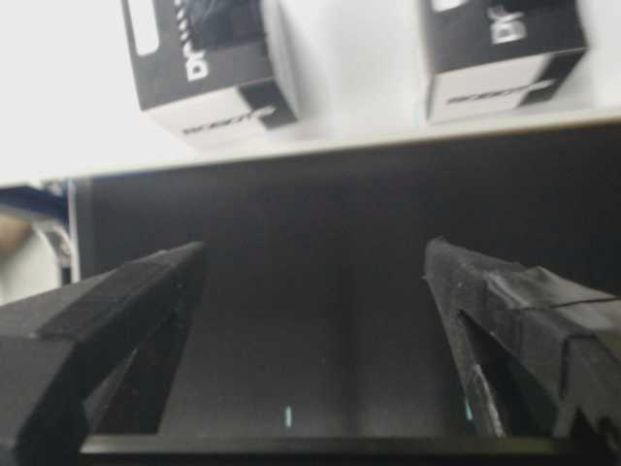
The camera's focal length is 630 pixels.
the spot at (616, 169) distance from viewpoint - 13.7 in.
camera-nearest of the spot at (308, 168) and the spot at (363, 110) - The spot at (363, 110).
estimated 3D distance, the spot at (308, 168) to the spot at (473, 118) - 5.2 in.
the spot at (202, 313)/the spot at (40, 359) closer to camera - The spot at (40, 359).
